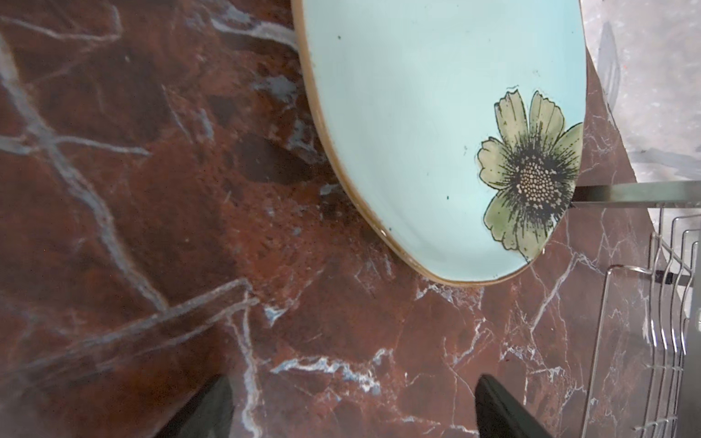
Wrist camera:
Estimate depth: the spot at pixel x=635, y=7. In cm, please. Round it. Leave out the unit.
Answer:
24
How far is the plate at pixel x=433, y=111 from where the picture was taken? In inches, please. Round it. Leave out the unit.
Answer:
6
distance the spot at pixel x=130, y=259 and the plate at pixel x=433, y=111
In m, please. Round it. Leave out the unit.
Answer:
0.13
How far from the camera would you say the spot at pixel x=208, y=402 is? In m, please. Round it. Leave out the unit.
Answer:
0.08
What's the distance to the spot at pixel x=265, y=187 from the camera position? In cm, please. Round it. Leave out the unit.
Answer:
11
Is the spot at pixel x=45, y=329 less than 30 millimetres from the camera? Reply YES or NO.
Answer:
NO
